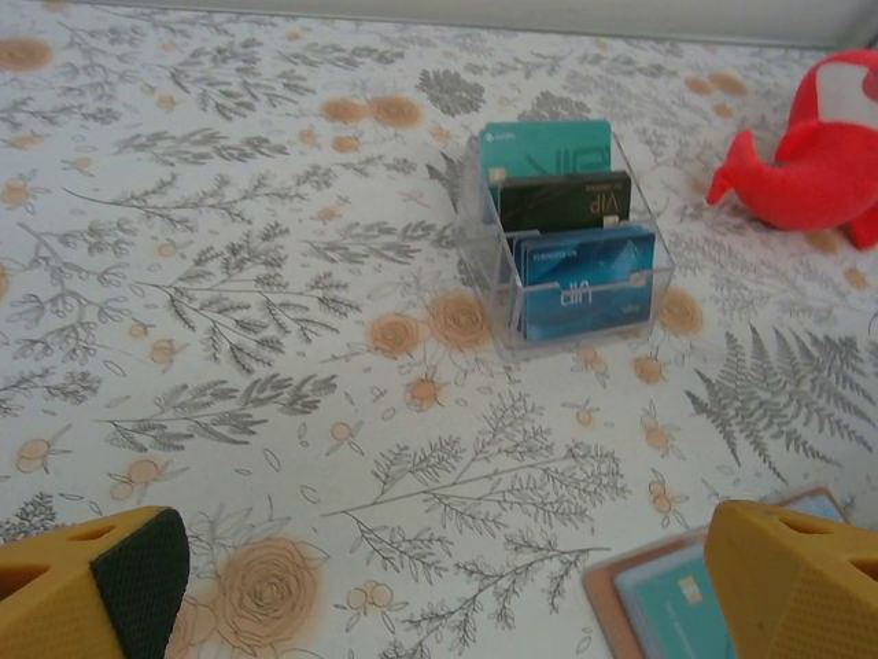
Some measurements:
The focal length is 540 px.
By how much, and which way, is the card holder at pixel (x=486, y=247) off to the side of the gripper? 0.026 m right.
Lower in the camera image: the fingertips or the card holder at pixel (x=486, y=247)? The fingertips.
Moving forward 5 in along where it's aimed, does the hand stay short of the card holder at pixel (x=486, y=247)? Yep.
